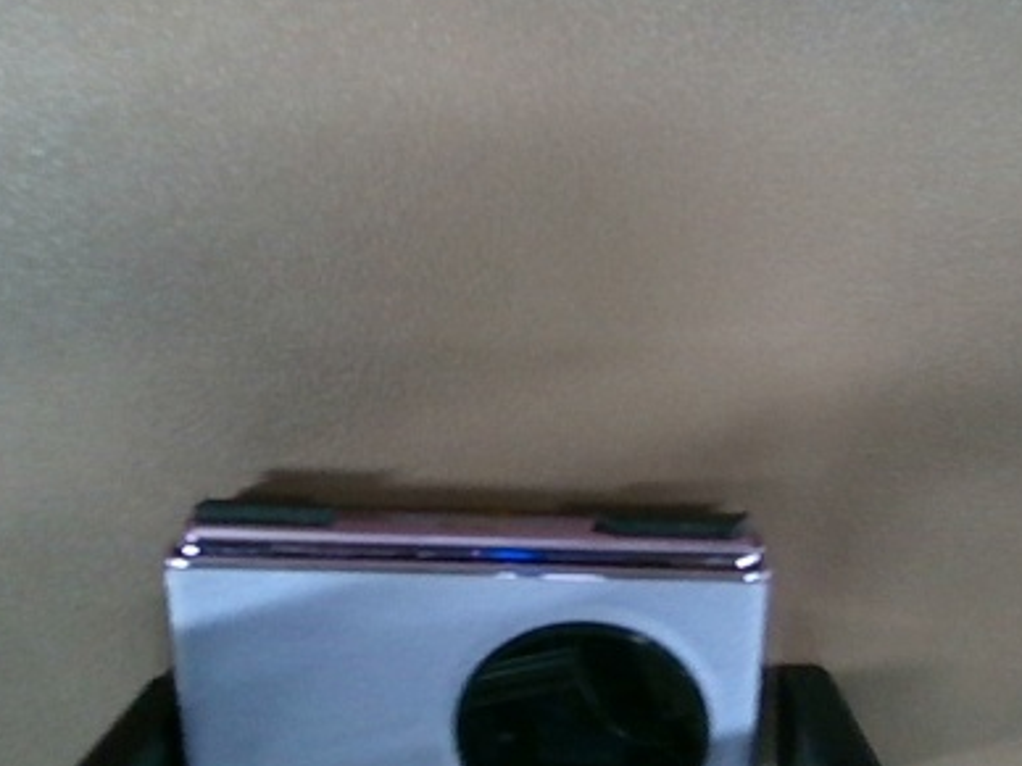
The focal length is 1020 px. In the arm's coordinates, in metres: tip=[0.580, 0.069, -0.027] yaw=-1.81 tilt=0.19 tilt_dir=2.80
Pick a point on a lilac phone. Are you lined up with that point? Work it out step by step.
Lilac phone: at (346, 725)
Going straight down, the gripper lands at: (497, 697)
Error right in the image ≈ -0.015 m
Error up in the image ≈ 0.021 m (as if seen from straight overhead; perspective puts the point's pixel below the landing spot)
Image right, in the arm's axes = (cos(yaw), sin(yaw)) = (cos(-1.81), sin(-1.81)) = (-0.237, -0.972)
Image up, in the arm's axes = (-sin(yaw), cos(yaw)) = (0.972, -0.237)
Move = error right × image right + error up × image up = -0.015 × (-0.237, -0.972) + 0.021 × (0.972, -0.237) = (0.024, 0.010) m
Target = tip + move = (0.580, 0.069) + (0.024, 0.010) = (0.604, 0.079) m
Distance to move = √(0.024² + 0.010²) = 0.026 m
Lined up (within 0.02 m)? 0.026 ≥ 0.02, so no
